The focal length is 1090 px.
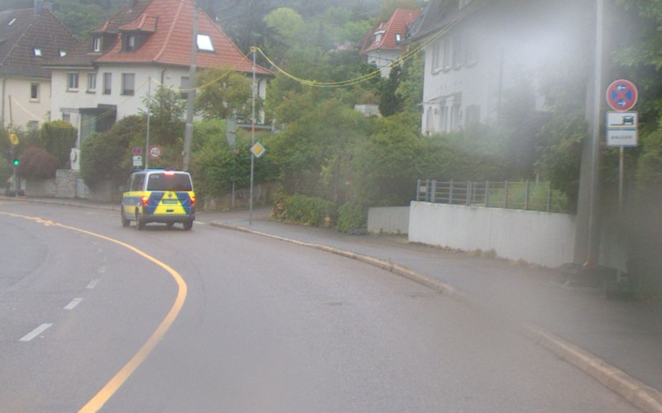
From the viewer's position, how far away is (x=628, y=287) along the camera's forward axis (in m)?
14.4

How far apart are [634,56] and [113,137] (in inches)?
1990

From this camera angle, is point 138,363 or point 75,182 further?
point 75,182

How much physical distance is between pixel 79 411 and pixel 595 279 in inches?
373

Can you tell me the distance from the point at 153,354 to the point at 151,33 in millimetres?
65180

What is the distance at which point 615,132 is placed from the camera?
14.8 metres

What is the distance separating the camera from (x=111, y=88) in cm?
7425

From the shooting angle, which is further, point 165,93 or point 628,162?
point 165,93

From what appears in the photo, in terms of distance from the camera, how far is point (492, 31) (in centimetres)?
3905

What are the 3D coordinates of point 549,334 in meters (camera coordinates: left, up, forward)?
(-2.21, -1.24, 10.89)

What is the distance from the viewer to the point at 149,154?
5223 centimetres

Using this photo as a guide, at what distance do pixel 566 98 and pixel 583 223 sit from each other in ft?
6.60

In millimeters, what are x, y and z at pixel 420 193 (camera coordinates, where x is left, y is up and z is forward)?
(-2391, 318, 28802)

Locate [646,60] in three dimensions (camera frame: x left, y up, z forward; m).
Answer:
(-4.57, 2.02, 15.44)

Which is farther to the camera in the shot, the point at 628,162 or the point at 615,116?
the point at 628,162

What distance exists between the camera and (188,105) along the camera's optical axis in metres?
60.4

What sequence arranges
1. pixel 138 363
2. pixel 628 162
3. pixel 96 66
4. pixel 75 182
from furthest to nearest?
1. pixel 96 66
2. pixel 75 182
3. pixel 628 162
4. pixel 138 363

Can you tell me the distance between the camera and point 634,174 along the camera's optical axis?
16.8 meters

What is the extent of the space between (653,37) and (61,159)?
60915 mm

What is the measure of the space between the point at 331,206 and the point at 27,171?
39.2m

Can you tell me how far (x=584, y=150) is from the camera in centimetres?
1709

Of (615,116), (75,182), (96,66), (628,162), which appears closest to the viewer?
(615,116)

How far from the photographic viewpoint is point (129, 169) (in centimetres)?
6123
